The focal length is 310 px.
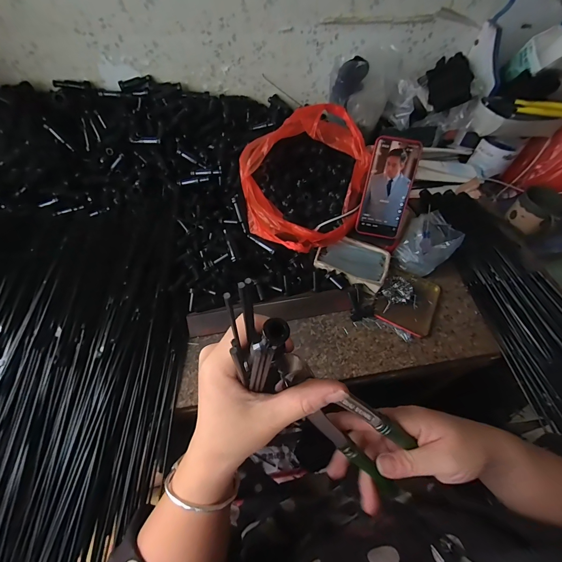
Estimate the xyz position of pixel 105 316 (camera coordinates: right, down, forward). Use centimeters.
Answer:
(-26.0, 5.3, 45.4)

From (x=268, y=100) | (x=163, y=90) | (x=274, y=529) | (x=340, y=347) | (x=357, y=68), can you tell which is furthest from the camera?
(x=268, y=100)

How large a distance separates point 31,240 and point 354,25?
755mm

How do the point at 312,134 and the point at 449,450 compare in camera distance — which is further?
the point at 312,134

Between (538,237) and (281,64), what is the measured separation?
718 millimetres

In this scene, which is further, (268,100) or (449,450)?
(268,100)

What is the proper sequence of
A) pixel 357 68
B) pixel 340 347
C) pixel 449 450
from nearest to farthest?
pixel 449 450 < pixel 340 347 < pixel 357 68

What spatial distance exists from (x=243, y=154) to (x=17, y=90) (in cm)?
48.9

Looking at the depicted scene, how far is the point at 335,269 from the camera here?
54.4cm

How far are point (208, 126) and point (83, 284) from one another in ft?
1.368

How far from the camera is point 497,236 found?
614 millimetres

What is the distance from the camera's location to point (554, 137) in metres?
0.719

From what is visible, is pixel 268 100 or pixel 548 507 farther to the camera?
pixel 268 100

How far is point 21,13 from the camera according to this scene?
55.5 centimetres

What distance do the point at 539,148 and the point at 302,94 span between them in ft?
1.932

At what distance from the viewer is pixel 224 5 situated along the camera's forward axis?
59.0cm

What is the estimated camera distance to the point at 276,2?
1.960 feet

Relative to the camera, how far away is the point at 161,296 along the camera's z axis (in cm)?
49.1

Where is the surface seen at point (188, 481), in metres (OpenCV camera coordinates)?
(-0.065, 0.141, 0.215)

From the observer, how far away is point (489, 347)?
20.19 inches

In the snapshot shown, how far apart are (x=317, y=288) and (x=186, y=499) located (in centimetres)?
37.6

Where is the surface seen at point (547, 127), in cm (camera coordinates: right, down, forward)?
(61.1, -35.2, 70.3)

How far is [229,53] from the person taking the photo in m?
0.658
